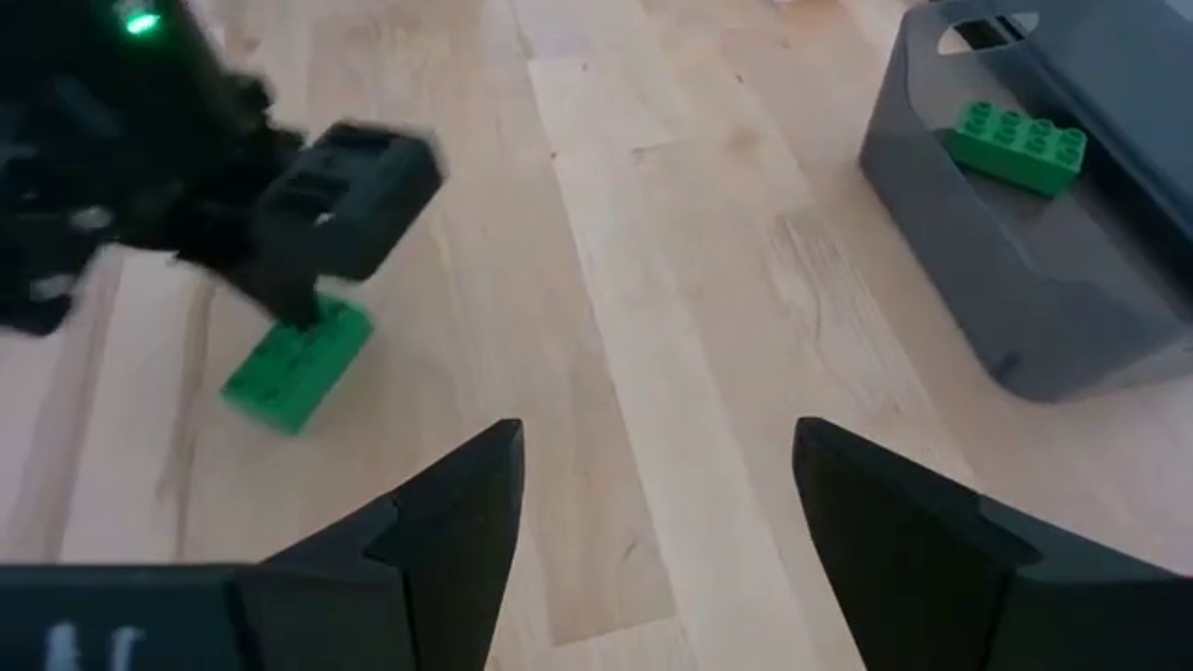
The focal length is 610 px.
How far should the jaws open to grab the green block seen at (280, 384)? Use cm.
about 3.4 centimetres
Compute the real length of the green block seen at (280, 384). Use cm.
about 5.9 centimetres
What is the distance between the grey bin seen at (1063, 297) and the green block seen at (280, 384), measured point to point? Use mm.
about 311 millimetres
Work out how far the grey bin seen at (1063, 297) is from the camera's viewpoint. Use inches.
about 9.0 inches
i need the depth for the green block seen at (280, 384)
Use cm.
about 24.7 centimetres
